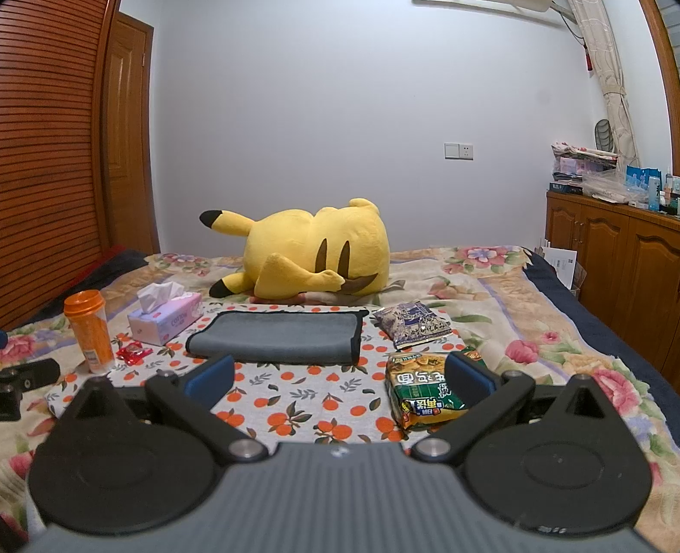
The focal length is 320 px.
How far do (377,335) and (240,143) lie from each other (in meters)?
1.640

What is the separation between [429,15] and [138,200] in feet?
7.120

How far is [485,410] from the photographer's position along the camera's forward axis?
0.217 ft

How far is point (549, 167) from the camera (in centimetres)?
157.2

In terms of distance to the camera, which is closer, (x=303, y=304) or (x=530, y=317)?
(x=530, y=317)

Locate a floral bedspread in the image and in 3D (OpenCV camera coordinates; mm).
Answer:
(491, 290), at (407, 38, 792)

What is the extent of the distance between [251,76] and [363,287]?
1.620 m

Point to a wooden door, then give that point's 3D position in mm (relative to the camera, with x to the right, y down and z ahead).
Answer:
[129, 139], at (-1337, -870, 1567)

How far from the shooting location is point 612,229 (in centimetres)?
100.9

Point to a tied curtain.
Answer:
(616,83)

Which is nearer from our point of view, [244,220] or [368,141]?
[244,220]

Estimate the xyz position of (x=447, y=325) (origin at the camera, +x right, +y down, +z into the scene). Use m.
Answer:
(0.200, 0.090, 0.566)

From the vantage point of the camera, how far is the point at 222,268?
1.082m

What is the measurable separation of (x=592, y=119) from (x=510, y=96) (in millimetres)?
636

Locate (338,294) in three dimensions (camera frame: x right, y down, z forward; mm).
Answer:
(-4, 45, 815)

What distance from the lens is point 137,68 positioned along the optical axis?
57.91 inches

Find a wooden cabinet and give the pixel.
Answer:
[620, 264]

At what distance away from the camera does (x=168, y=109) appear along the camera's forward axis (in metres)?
1.716

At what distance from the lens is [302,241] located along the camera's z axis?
2.581 feet

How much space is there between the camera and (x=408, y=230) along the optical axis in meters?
1.819

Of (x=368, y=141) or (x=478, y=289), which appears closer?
(x=478, y=289)
